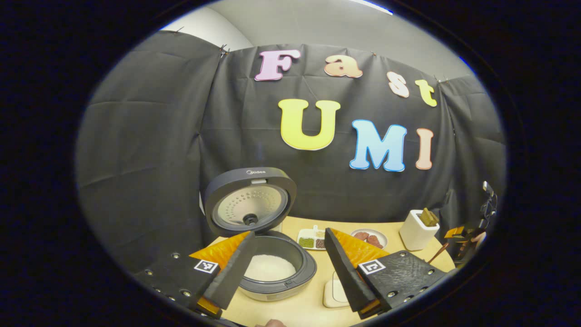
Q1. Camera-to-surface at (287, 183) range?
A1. 14.4 in

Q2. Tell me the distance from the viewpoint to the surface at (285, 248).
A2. 16.7 in

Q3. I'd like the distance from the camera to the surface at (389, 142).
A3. 29.3 in

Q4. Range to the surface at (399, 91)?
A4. 25.8 in

